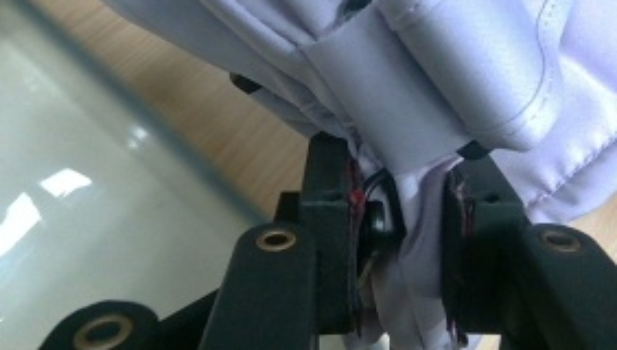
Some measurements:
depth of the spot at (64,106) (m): 0.237
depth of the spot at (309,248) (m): 0.070
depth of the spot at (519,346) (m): 0.072
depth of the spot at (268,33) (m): 0.081
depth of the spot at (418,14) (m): 0.068
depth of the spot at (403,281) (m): 0.090
